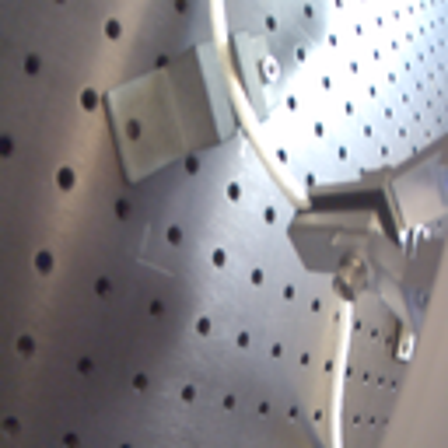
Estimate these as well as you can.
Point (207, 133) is 2.2 centimeters above the table.
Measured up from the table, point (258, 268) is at 0.0 centimeters.
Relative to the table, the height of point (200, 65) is 2.8 centimeters.
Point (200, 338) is 0.0 centimeters above the table.
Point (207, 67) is 2.8 centimeters above the table.
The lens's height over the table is 13.8 centimeters.
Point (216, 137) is 2.6 centimeters above the table.
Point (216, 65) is 2.8 centimeters above the table.
